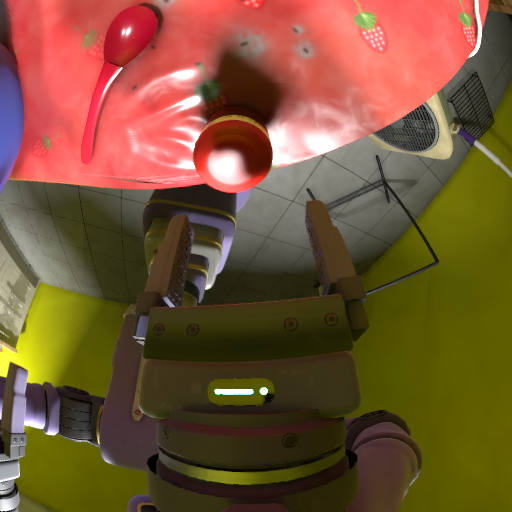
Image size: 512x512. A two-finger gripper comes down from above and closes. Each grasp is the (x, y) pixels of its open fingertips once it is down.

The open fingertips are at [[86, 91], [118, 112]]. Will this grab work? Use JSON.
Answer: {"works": true}

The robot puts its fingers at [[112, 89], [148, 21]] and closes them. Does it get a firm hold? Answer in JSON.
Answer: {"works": false, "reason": "too_narrow"}

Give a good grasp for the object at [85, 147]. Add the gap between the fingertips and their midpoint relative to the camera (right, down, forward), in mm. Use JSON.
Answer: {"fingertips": [[91, 85], [118, 101]], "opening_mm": 37, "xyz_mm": [-140, -151, 130]}

